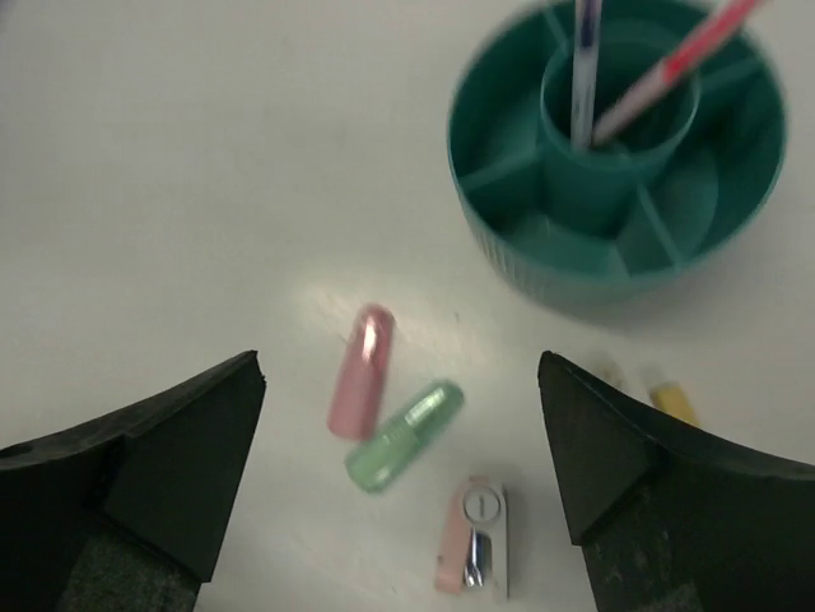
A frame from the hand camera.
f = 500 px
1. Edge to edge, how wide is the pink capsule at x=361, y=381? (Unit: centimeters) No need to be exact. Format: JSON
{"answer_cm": 3}
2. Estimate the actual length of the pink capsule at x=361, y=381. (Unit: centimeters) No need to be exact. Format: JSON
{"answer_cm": 8}
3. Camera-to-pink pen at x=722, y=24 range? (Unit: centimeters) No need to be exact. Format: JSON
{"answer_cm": 18}
